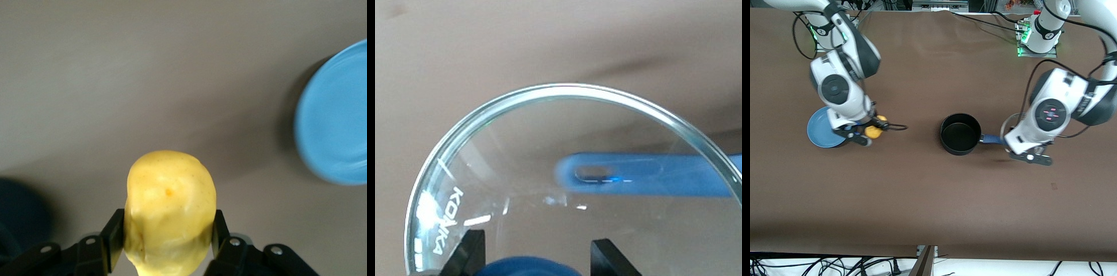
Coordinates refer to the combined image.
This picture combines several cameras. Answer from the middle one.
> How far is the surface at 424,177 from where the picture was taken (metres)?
0.193 m.
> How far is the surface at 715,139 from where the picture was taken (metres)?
0.339 m.
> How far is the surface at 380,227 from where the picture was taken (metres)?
0.448 m.
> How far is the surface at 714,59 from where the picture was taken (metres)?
0.313 m.
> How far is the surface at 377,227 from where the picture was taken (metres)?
0.449 m.
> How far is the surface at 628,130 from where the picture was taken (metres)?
0.331 m.
